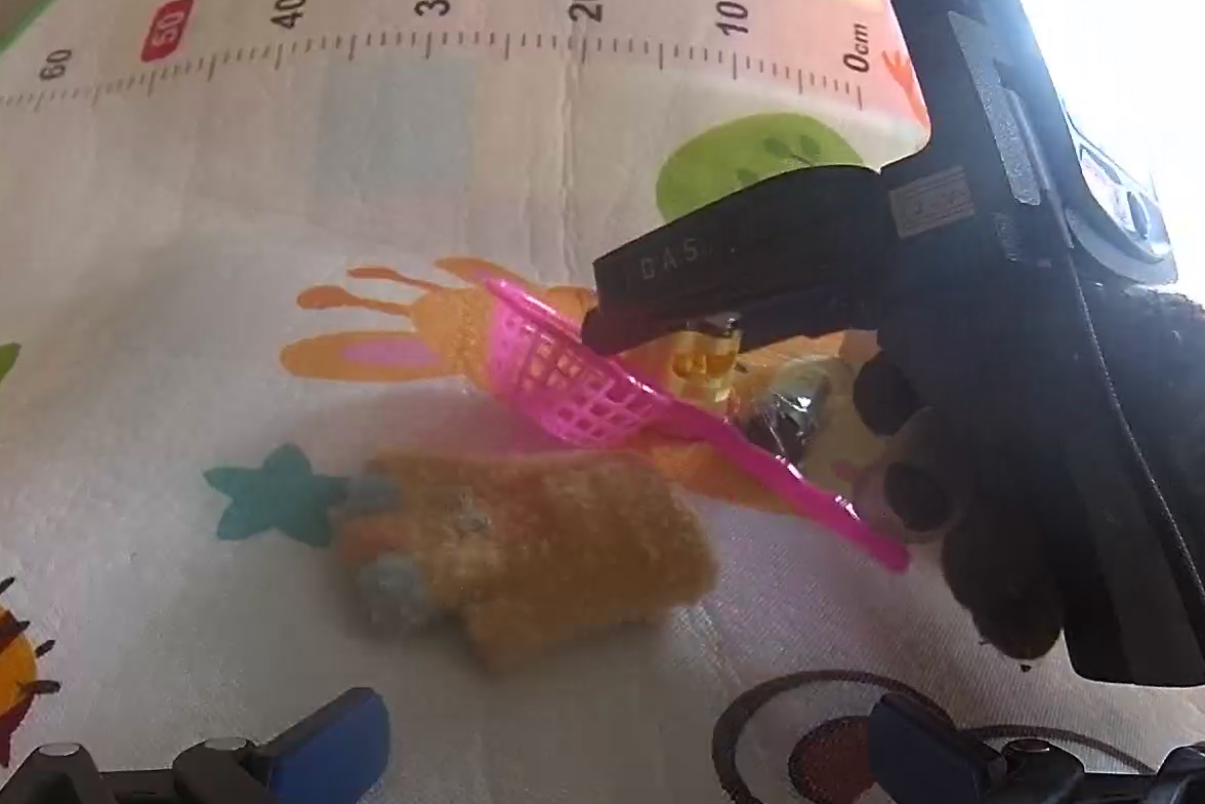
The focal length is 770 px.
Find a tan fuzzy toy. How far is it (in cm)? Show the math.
Location: (540, 551)
Edges: (348, 562), (712, 559)
Apparent size = √((712 - 348)² + (562 - 559)²) = 364 px
Actual size ≈ 9.2 cm
Distance = focal length × actual size / apparent size = 770 × 9.2 / 364 = 19.5 cm
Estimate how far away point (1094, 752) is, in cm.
19.5
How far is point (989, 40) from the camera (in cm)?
12.8
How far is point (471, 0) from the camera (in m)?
0.413
